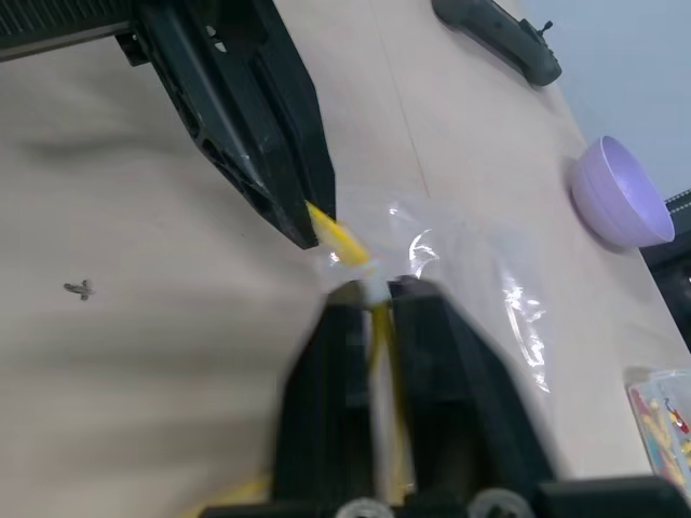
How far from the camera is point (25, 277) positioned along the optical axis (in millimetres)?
139

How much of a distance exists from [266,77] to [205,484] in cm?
13.1

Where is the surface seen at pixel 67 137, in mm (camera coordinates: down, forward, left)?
(-47, 167, 108)

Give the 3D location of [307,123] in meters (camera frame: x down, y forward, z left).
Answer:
(-0.035, 0.113, 0.009)

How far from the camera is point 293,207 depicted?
114mm

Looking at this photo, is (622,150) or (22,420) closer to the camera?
(22,420)

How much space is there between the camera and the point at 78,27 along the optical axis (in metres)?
0.111

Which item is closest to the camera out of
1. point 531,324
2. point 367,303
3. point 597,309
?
point 367,303

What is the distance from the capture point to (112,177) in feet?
0.561

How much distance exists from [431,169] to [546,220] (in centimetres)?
15.5

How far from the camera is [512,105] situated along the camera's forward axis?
1.575ft

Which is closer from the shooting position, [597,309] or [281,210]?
[281,210]

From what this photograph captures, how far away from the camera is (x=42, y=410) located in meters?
0.127

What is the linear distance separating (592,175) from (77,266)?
0.449m

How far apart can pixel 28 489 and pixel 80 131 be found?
0.129m

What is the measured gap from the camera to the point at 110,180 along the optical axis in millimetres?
170

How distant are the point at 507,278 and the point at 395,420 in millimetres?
264

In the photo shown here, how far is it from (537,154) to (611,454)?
0.976 feet

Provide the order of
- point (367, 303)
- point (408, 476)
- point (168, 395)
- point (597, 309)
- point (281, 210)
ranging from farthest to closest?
point (597, 309) → point (168, 395) → point (281, 210) → point (367, 303) → point (408, 476)

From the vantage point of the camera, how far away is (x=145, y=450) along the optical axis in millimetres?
138

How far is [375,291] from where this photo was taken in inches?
3.77

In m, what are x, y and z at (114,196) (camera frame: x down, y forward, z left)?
(-0.024, 0.168, 0.090)

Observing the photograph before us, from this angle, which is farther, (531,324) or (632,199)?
(632,199)
